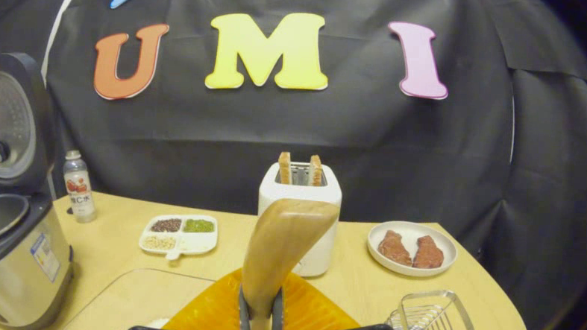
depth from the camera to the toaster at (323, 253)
0.354 meters
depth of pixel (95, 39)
0.474 meters
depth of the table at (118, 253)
0.335 meters
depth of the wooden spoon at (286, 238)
0.084 meters
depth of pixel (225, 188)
0.667 meters
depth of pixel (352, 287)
0.339 meters
